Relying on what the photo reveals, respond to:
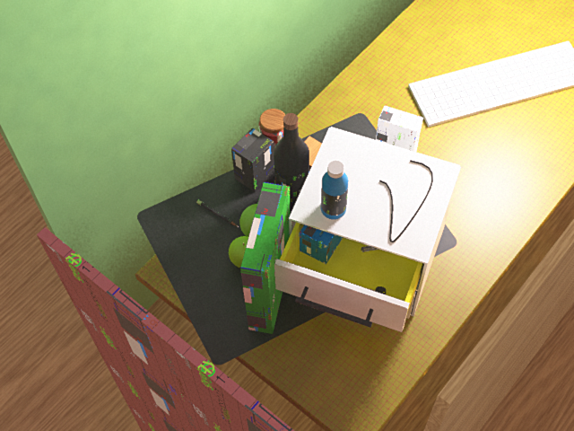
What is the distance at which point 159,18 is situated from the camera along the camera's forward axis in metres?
1.975

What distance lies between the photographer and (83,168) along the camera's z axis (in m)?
2.073

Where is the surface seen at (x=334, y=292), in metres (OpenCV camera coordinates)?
(0.091, 0.145, 1.658)

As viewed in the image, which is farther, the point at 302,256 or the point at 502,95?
the point at 502,95

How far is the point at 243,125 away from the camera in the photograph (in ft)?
8.584

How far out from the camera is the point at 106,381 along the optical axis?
106.01 inches

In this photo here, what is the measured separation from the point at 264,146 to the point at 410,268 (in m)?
0.427

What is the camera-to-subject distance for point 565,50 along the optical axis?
2191 millimetres

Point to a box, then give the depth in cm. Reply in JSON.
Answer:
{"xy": [399, 128], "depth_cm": 191.5}

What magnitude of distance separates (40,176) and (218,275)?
0.459m

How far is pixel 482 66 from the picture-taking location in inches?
85.40

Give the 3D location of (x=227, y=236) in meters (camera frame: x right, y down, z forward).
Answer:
(-0.133, 0.047, 1.954)

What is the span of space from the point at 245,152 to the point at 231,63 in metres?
0.510

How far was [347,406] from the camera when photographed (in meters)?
1.751

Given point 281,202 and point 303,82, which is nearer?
point 281,202

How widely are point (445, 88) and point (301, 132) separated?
1.215 feet

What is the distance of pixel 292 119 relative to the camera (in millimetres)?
1742

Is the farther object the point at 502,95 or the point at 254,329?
the point at 502,95
